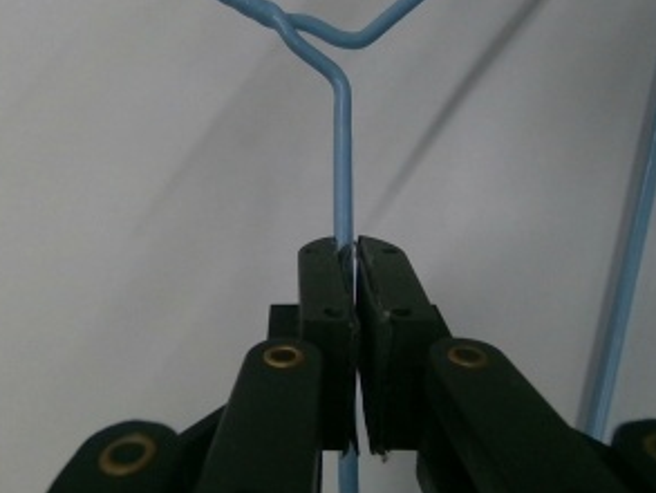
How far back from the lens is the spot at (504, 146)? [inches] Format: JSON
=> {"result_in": 6.5}
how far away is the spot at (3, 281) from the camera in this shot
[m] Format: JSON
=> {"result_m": 0.179}
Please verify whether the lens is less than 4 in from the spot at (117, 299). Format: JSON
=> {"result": false}
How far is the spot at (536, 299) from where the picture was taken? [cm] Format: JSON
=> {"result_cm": 14.5}
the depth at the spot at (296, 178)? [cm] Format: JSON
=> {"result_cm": 17.3}
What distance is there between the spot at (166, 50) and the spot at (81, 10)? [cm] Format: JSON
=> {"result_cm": 6.1}
